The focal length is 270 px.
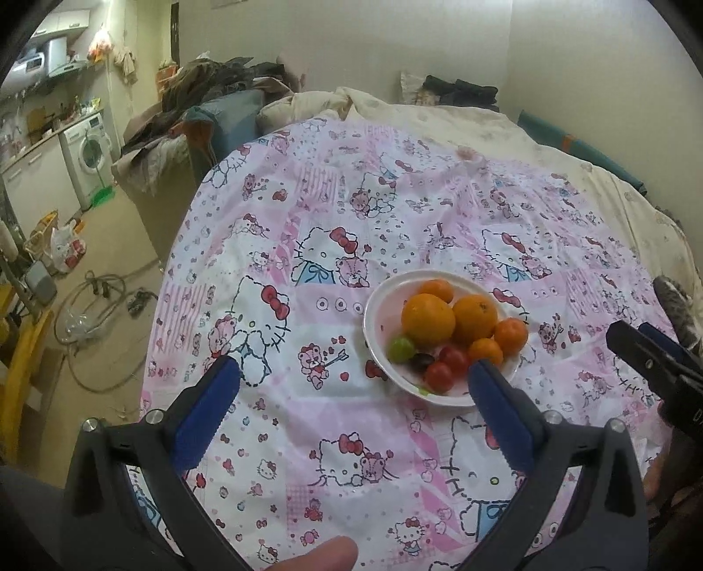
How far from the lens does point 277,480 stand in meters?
0.176

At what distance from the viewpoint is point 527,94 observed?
43.77 inches

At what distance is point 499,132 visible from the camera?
993mm

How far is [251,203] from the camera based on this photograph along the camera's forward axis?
0.437 metres

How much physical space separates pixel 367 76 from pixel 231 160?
1291mm

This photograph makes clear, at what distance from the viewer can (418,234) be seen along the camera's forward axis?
425 millimetres

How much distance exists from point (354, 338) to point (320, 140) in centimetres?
55.1

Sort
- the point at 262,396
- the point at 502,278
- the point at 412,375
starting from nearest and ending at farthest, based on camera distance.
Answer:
the point at 262,396 → the point at 412,375 → the point at 502,278

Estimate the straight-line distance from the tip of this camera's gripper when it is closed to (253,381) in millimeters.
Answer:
148

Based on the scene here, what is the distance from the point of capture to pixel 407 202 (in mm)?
505

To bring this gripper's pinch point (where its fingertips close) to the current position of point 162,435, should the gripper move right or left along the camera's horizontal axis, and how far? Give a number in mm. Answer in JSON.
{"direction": "left", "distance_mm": 54}

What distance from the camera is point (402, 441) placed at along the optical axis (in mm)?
224

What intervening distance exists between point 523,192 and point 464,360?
0.566 meters

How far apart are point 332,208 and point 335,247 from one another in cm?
12.3

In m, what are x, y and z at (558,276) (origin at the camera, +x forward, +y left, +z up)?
(0.370, -0.355, 0.010)

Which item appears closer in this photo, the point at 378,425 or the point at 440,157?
the point at 378,425

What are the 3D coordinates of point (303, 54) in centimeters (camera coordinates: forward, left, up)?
(105.7, 26.5, 122.0)

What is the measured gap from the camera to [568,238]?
48.0 cm

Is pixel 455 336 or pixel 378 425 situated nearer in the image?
pixel 378 425

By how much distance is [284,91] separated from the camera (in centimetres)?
74.2

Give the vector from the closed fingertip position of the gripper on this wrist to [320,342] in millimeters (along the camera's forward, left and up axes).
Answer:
(156, 36, -31)

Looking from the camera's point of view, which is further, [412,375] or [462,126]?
[462,126]

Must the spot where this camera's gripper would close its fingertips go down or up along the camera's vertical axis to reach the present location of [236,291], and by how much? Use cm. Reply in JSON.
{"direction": "up", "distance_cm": 2.3}

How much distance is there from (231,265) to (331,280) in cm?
13.7

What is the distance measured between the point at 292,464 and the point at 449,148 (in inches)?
37.15

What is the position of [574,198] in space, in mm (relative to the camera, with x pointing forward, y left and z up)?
(626, -712, 267)

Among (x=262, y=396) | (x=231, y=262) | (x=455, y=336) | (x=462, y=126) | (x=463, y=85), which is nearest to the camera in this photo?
(x=262, y=396)
